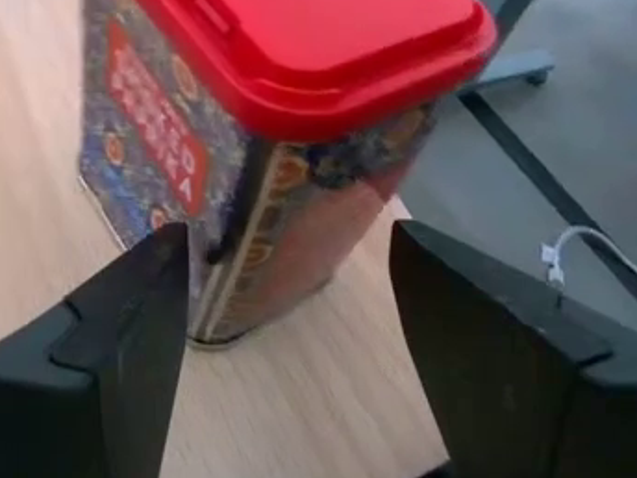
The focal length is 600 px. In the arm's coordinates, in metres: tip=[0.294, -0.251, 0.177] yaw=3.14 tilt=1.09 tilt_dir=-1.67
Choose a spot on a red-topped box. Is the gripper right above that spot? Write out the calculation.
Red-topped box: pixel (286, 32)
Going straight down, the gripper lands at: (293, 253)
Gap right in the picture ≈ -0.013 m
Gap up in the picture ≈ 0.002 m
Picture right, in the arm's axes = (cos(yaw), sin(yaw)) = (cos(3.14), sin(3.14)) = (-1.000, 0.002)
Picture up, in the arm's axes = (-sin(yaw), cos(yaw)) = (-0.002, -1.000)
Move = gap right · picture right + gap up · picture up = -0.013 · (-1.000, 0.002) + 0.002 · (-0.002, -1.000) = (0.013, -0.002) m
Goal = tip + move = (0.294, -0.251) + (0.013, -0.002) = (0.307, -0.253) m
Length of the move = √(0.013² + (-0.002)²) = 0.013 m
Lined up (within 0.02 m)? 0.013 < 0.02, so yes
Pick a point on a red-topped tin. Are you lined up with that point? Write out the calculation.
Red-topped tin: pixel (323, 30)
Going straight down, the gripper lands at: (293, 253)
Gap right in the picture ≈ -0.008 m, after correcting for the viewing angle (in raw pixels, the point is right of the landing spot)
Gap up in the picture ≈ 0.004 m
Picture right, in the arm's axes = (cos(yaw), sin(yaw)) = (cos(3.14), sin(3.14)) = (-1.000, 0.002)
Picture up, in the arm's axes = (-sin(yaw), cos(yaw)) = (-0.002, -1.000)
Move = gap right · picture right + gap up · picture up = -0.008 · (-1.000, 0.002) + 0.004 · (-0.002, -1.000) = (0.008, -0.004) m
Goal = tip + move = (0.294, -0.251) + (0.008, -0.004) = (0.302, -0.255) m
Length of the move = √(0.008² + (-0.004)²) = 0.009 m
Lined up (within 0.02 m)? 0.009 < 0.02, so yes
